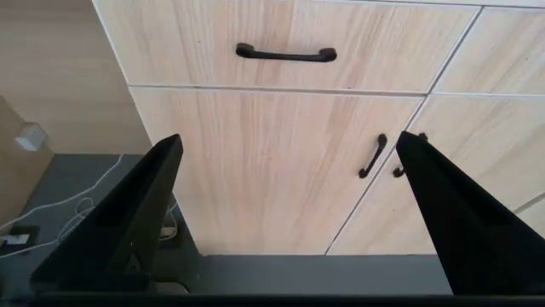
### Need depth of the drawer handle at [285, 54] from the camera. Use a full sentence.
The drawer handle at [285, 54] sits 0.338 m from the camera.

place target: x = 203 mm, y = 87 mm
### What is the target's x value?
203 mm

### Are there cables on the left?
Yes, pale cables run along the floor on the left.

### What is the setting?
It is an indoor spot in front of light wood-look cabinets, with a dark grey floor.

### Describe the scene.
A gripper's two black fingers reach in from the bottom corners towards light wood-look cabinets with a drawer and doors. The cabinets have dark handles, and pale cables lie on the dark grey floor at the left.

